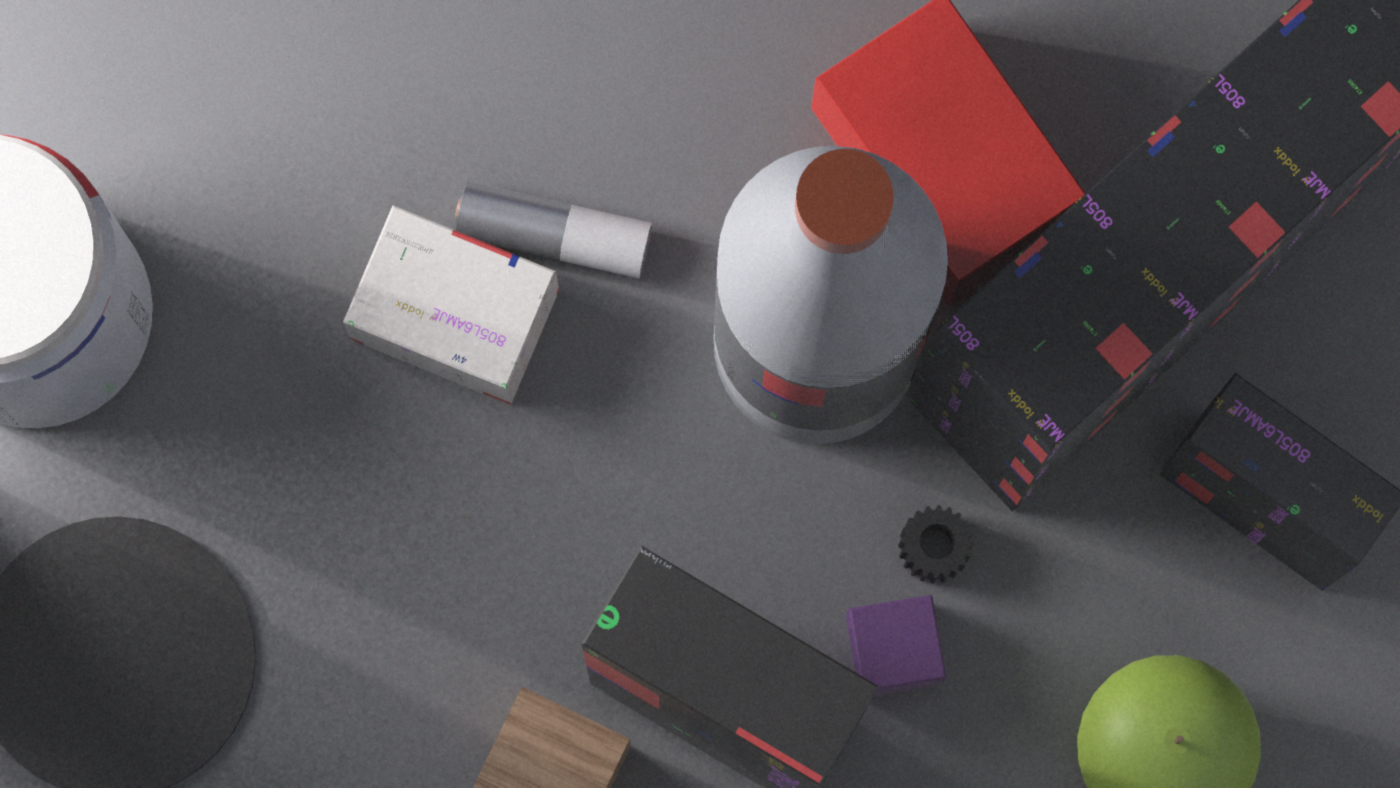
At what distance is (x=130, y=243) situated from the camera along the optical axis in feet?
5.712

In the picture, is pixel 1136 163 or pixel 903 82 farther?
pixel 903 82

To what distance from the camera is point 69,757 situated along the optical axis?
5.737 ft

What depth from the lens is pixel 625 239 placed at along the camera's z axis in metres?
1.759

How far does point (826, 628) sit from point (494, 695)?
12.4cm

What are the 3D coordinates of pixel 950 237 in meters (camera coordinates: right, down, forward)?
(0.090, -0.056, 1.723)

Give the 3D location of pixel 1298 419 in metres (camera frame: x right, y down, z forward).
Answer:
(0.208, 0.009, 1.673)

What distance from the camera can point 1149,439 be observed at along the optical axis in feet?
5.810

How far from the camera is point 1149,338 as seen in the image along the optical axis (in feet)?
5.236

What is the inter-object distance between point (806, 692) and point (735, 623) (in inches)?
1.28

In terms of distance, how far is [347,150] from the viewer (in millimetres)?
1784

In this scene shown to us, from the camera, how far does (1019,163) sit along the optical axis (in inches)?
68.00

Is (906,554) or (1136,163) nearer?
(1136,163)

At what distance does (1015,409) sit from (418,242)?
0.844 ft

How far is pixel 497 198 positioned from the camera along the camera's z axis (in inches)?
69.37

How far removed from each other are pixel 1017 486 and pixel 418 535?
224mm

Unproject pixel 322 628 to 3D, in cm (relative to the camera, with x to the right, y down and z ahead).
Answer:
(-13.8, 8.6, 176.0)

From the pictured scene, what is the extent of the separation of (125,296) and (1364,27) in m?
0.440

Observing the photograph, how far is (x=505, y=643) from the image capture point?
175.9 centimetres

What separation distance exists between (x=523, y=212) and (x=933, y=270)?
0.231m
